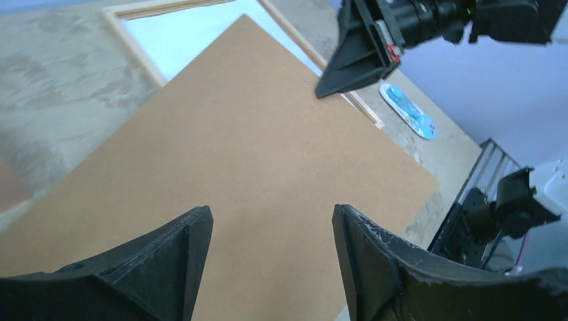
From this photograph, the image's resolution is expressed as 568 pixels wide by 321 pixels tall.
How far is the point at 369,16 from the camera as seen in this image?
1.017 feet

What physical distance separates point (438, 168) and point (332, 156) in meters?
0.40

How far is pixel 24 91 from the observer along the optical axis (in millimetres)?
376

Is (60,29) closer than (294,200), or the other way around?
(294,200)

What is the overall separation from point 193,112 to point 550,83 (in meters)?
0.71

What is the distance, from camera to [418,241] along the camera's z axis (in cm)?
49.6

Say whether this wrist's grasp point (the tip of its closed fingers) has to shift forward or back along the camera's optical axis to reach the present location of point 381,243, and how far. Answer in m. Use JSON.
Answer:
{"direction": "back", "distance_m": 0.056}

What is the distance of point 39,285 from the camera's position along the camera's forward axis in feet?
0.15

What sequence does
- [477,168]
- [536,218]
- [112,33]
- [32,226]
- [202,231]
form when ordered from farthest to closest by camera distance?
[477,168] > [112,33] > [536,218] > [32,226] > [202,231]

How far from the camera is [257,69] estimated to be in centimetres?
32.4

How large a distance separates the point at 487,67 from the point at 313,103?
549 millimetres

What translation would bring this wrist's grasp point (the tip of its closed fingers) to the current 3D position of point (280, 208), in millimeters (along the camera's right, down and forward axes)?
(0, 21, 145)

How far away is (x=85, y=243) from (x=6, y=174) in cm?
14.5

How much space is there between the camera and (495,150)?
27.99 inches

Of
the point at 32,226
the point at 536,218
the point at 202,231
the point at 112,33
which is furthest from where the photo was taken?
the point at 112,33

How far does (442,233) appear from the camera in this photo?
1.705 ft

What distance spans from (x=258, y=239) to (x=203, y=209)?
0.16m

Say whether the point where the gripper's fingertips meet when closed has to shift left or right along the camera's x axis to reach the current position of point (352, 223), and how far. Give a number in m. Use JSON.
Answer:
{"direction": "right", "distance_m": 0.035}

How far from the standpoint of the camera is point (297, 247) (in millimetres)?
288

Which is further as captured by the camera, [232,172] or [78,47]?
[78,47]

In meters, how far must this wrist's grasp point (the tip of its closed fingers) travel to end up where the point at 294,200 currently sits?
0.15

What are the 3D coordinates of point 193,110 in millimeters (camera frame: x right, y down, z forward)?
(-101, -57, 305)

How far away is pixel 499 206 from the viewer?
459 millimetres

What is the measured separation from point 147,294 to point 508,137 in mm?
845

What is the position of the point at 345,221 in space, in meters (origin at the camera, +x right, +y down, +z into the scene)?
(0.026, 0.027, 0.133)

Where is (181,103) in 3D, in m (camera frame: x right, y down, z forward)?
(-0.114, -0.063, 0.306)

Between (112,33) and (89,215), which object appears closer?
(89,215)
